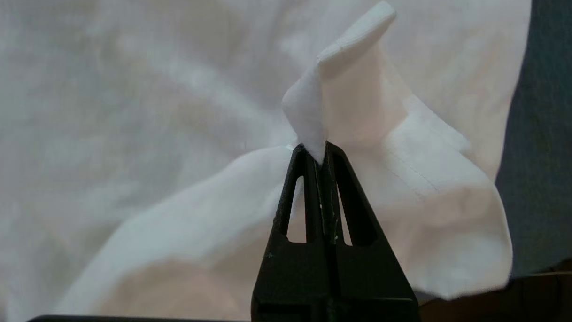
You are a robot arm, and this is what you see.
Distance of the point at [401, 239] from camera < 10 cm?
No.
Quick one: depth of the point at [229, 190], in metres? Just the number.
0.120
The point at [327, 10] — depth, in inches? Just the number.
4.7
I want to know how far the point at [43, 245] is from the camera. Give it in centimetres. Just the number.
12.9
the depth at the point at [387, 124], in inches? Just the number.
4.7
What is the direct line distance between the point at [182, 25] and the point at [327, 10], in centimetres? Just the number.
5.7
